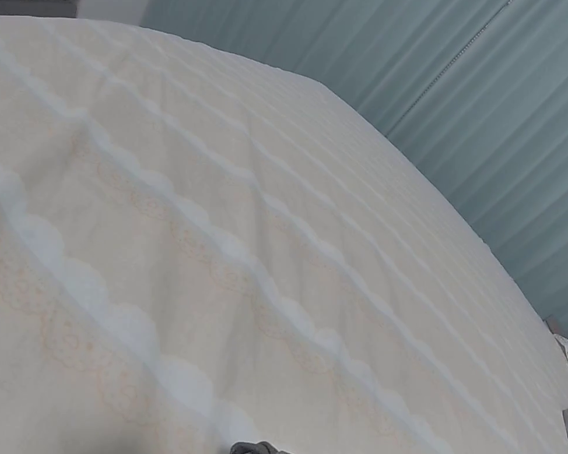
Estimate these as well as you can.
Q: Compare the point at <477, 169> with the point at <221, 110>: which one is closer to the camera?
A: the point at <221, 110>
Q: how far is the point at <167, 301> from the point at <50, 374> in real life
I need it in meters.
A: ~0.057 m
Q: Report the depth value at the point at <392, 285>. I need it in meters.
A: ~0.264 m
Q: distance camera the point at <467, 63>
I need it in meters.
A: ~1.158 m
Q: Which is further off, the point at <50, 374> or the point at <167, 301>?
A: the point at <167, 301>
Q: Estimate the distance from the camera to the point at <534, 178>. I need it in meters.
A: ~1.164 m
